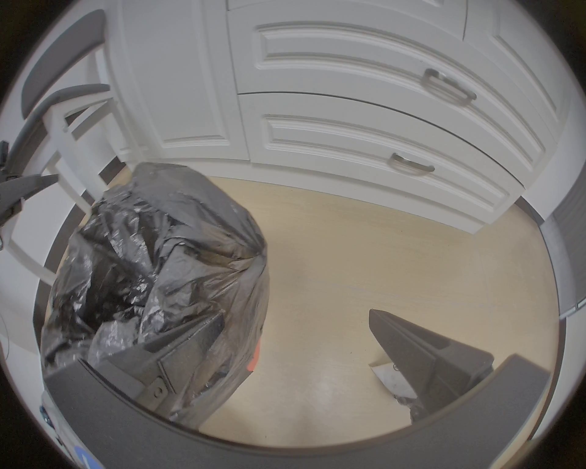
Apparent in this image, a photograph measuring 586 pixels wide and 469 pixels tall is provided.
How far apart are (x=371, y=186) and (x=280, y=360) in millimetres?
446

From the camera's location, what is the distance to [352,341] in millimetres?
253

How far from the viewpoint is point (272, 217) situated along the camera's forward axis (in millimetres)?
409

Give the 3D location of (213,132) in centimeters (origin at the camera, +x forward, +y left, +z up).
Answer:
(34.8, 21.0, 27.1)

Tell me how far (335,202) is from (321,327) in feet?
1.052

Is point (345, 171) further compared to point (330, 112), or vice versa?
point (345, 171)

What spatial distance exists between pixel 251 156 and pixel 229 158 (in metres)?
0.077

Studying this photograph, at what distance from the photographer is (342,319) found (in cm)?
27.7

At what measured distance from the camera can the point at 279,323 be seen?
0.278m

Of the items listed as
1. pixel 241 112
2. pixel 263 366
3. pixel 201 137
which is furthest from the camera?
pixel 201 137

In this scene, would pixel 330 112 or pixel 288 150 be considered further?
pixel 288 150

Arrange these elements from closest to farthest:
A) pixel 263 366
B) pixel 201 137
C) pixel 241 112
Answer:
pixel 263 366 → pixel 241 112 → pixel 201 137

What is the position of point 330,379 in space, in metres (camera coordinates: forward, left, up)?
(0.217, -0.066, -0.258)

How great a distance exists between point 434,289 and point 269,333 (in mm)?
394

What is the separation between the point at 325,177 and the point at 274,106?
8.42 inches

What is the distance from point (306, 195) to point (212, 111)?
335 millimetres

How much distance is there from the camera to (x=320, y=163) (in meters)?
0.364

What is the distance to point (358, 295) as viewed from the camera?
0.301 metres

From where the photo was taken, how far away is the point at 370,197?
41.5 cm

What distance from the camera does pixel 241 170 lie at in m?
0.450

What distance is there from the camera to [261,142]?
0.350 meters

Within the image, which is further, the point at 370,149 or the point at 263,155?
the point at 263,155

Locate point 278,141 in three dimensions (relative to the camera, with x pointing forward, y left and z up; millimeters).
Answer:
(340, 33, 221)
